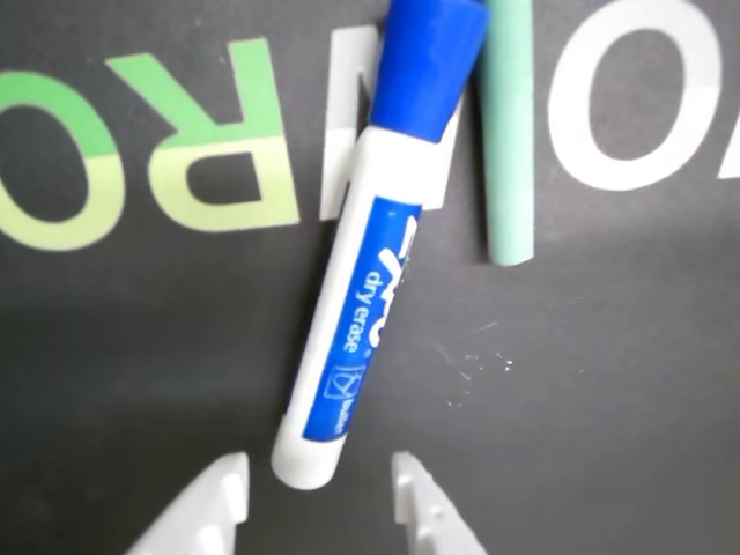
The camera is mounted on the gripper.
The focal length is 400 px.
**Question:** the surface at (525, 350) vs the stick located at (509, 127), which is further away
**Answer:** surface at (525, 350)

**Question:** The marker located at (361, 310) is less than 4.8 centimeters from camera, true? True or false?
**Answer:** False.

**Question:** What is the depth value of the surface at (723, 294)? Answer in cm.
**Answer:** 10.7

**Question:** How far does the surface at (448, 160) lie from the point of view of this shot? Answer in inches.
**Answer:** 3.6

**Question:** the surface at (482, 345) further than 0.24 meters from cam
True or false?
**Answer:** False.

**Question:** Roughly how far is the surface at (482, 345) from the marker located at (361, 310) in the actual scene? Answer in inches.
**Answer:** 1.7

